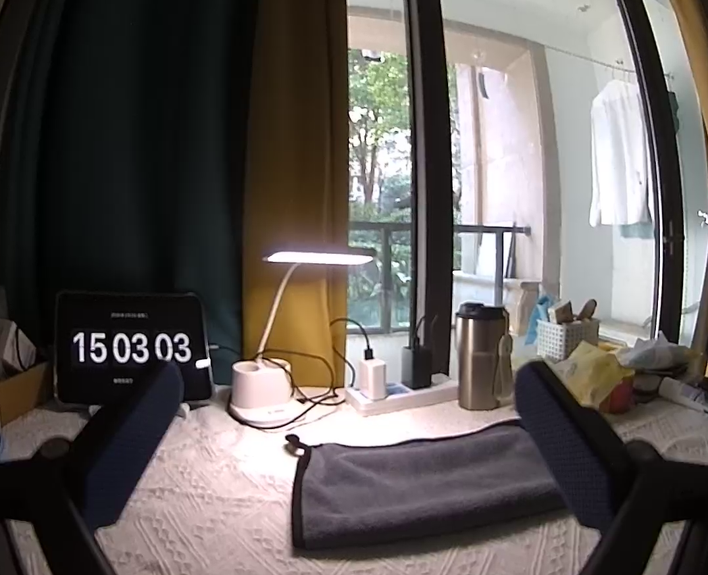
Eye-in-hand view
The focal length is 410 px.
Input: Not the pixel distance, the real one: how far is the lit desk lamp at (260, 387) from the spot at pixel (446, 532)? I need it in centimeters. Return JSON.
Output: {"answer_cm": 35.8}
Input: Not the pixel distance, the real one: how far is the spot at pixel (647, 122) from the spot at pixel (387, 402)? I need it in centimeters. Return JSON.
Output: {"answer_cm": 119.1}
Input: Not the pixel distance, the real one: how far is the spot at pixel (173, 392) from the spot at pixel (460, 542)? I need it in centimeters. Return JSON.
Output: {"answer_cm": 30.8}
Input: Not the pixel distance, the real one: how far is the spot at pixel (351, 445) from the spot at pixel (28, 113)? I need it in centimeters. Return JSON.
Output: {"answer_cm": 72.6}
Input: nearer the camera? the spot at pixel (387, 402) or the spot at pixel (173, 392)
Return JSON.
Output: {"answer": "spot at pixel (173, 392)"}
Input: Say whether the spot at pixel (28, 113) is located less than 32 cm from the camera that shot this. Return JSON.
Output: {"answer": false}
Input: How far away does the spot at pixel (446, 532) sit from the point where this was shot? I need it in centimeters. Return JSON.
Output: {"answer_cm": 30.5}
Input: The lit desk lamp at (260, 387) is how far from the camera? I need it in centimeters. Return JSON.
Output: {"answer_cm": 57.9}
